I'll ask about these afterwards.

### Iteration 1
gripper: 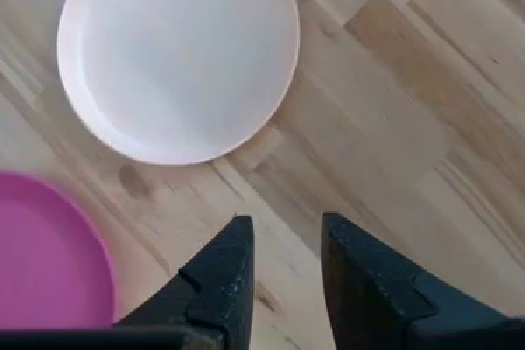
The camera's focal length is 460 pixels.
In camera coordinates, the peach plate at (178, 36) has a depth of 357 millimeters.
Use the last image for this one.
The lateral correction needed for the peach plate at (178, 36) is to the left.

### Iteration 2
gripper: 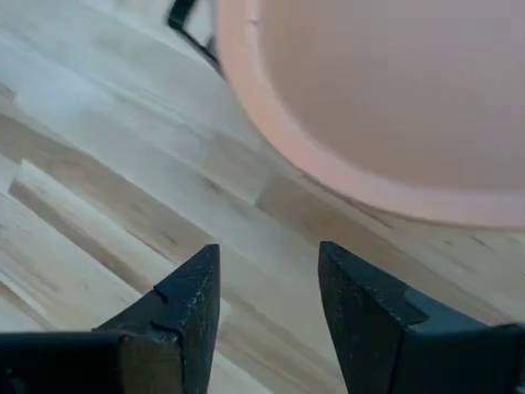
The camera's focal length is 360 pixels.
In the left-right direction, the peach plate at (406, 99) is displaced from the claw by 56 millimeters to the right.
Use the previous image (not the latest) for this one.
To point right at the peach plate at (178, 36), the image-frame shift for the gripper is up.
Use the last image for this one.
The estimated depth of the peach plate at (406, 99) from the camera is 140 millimeters.
